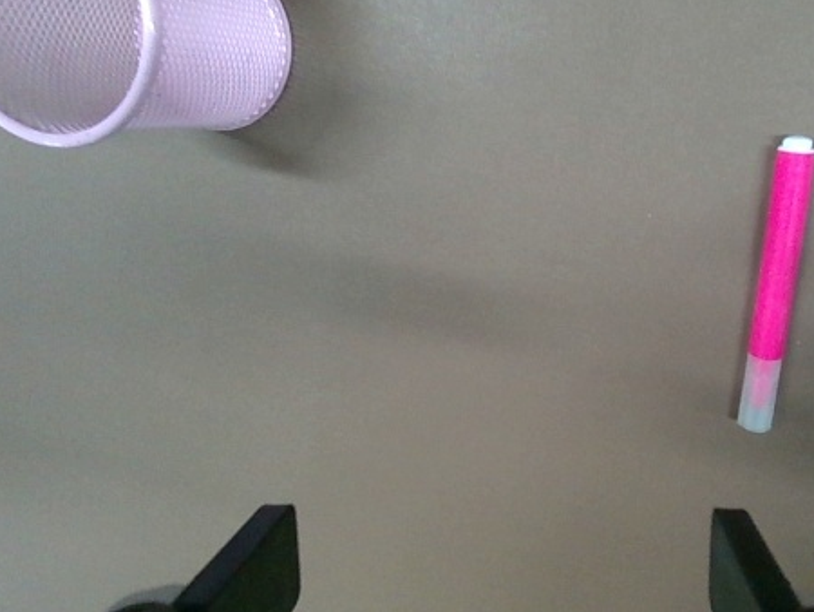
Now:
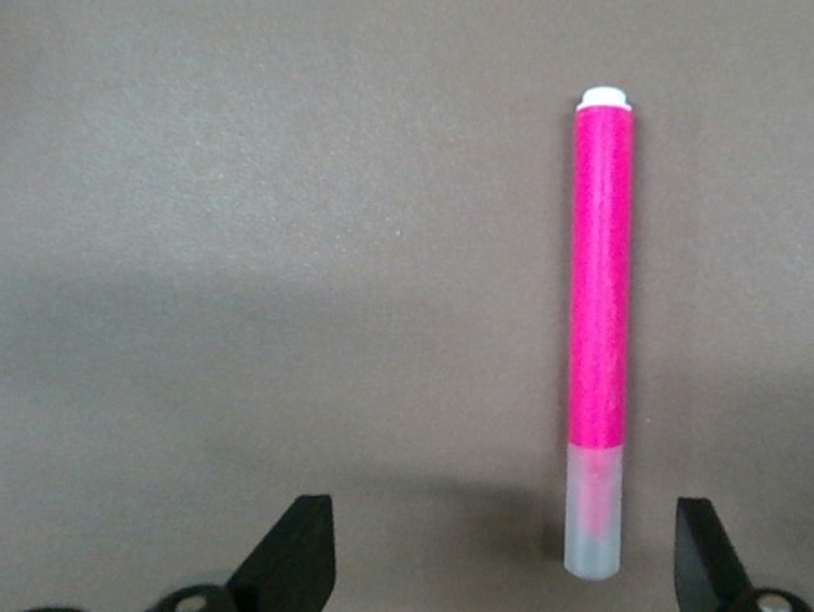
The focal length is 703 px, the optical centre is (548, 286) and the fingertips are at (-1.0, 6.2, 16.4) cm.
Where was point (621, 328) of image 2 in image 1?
[790, 291]
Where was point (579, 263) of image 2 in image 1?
[769, 250]
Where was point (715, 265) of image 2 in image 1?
out of view
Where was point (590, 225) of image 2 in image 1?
[780, 227]
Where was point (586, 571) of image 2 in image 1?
[751, 427]
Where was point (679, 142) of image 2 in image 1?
out of view
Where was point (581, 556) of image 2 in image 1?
[748, 418]
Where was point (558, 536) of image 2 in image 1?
[734, 405]
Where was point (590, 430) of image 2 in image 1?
[764, 349]
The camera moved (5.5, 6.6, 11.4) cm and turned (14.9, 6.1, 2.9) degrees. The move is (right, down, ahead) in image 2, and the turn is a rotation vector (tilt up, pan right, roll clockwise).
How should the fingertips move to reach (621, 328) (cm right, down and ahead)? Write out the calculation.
In image 1: (790, 291)
Lens distortion: small
Without the rotation = (790, 291) rotated by (-14.9, -6.1, -2.9) degrees = (720, 465)
Parallax in y = 465 − 328 = 137 px
Pixels from centre = 465 − 286 = 179 px
Depth = (focal length × move down − pixels from centre × move ahead) ÷ parallax = (703 × 6.6 − 179 × 11.4) ÷ 137 = (4639.8 − 2040.6) ÷ 137 = 2599.2 ÷ 137 = 19.0 cm
Right of the camera = (x − centre x) × depth ÷ focal length = (621 − 548) × 19.0 ÷ 703 = 2.0 cm
Down from the camera = (y − centre y) × depth ÷ focal length = (328 − 286) × 19.0 ÷ 703 = 1.1 cm
Offset = (right, down, depth) − fingertips = (2.0, 1.1, 19.0) − (-1.0, 6.2, 16.4) = (3.0, -5.1, 2.6) cm
Would the fingertips close on that exact spot? no
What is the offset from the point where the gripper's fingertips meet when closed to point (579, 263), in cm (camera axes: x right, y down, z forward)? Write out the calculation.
In image 1: (769, 250)
Lens distortion: small
Without the rotation = (769, 250) rotated by (-14.9, -6.1, -2.9) degrees = (695, 424)
Parallax in y = 424 − 263 = 161 px
Pixels from centre = 424 − 286 = 138 px
Depth = (focal length × move down − pixels from centre × move ahead) ÷ parallax = (703 × 6.6 − 138 × 11.4) ÷ 161 = (4639.8 − 1573.2) ÷ 161 = 3066.6 ÷ 161 = 19.0 cm
Right of the camera = (x − centre x) × depth ÷ focal length = (579 − 548) × 19.0 ÷ 703 = 0.8 cm
Down from the camera = (y − centre y) × depth ÷ focal length = (263 − 286) × 19.0 ÷ 703 = -0.6 cm
Offset = (right, down, depth) − fingertips = (0.8, -0.6, 19.0) − (-1.0, 6.2, 16.4) = (1.8, -6.8, 2.6) cm
Would the fingertips close on that exact spot? no
